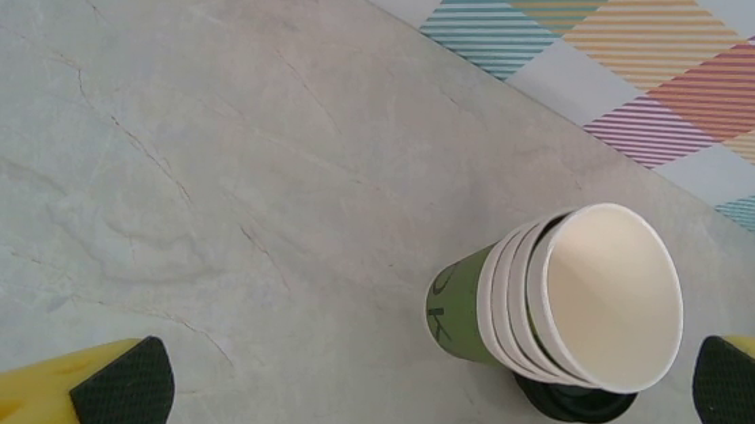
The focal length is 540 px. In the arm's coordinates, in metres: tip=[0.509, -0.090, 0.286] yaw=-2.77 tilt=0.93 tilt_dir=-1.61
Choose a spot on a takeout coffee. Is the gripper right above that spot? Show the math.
Takeout coffee: pixel (584, 402)
Going straight down, the gripper lands at: (218, 372)
Offset right in the image: about 0.234 m
Offset up in the image: about -0.021 m
Image right, in the arm's axes = (cos(yaw), sin(yaw)) = (cos(-2.77), sin(-2.77)) = (-0.932, -0.363)
Image up, in the arm's axes = (-sin(yaw), cos(yaw)) = (0.363, -0.932)
Move = offset right * image right + offset up * image up = 0.234 * (-0.932, -0.363) + (-0.021) * (0.363, -0.932) = (-0.226, -0.065) m
New position = tip + move = (0.509, -0.090) + (-0.226, -0.065) = (0.283, -0.155) m
Distance to move = sqrt((-0.226)^2 + (-0.065)^2) = 0.235 m
Lined up (within 0.02 m)? 0.235 >= 0.02, so no
